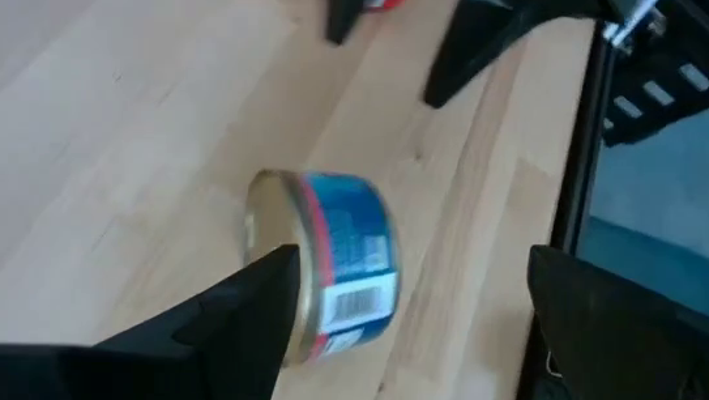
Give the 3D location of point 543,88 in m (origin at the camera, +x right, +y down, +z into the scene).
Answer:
(0.164, -0.097, 0.358)

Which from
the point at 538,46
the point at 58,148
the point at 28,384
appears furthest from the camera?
the point at 538,46

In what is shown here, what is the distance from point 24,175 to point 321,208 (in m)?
0.144

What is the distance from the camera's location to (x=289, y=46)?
26.8cm

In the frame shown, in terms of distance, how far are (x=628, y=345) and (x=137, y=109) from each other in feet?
0.762

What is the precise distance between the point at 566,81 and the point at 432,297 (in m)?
0.247

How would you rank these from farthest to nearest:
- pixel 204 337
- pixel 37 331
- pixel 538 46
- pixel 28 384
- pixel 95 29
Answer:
pixel 538 46 > pixel 95 29 > pixel 37 331 > pixel 204 337 > pixel 28 384

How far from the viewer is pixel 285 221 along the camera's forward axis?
0.162m

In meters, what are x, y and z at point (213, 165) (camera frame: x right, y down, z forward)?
(-0.076, -0.019, 0.229)

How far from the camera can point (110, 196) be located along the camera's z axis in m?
0.206

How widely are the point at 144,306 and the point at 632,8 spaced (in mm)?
267

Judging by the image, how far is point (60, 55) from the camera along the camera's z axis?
21.5 centimetres

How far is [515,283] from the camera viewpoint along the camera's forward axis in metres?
0.288

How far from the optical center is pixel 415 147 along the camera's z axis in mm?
286

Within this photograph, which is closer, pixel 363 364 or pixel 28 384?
pixel 28 384

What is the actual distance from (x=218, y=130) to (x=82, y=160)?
66mm

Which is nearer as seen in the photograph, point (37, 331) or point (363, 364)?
point (37, 331)

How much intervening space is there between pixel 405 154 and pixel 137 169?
0.519 feet

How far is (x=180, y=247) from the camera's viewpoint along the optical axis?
0.696ft

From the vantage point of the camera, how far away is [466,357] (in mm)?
259

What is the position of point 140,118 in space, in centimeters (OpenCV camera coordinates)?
(-11.1, -4.3, 22.1)

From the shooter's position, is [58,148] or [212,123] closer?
[58,148]

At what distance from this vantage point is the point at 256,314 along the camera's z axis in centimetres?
8.0
